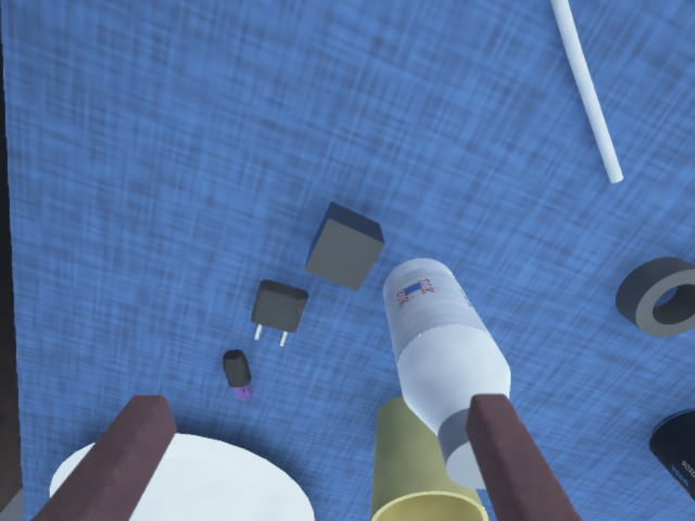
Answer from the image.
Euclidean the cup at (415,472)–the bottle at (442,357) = 11.6cm
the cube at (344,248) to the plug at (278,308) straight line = 7.3cm
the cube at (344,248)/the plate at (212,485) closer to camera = the cube
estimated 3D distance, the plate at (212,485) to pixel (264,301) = 22.9cm
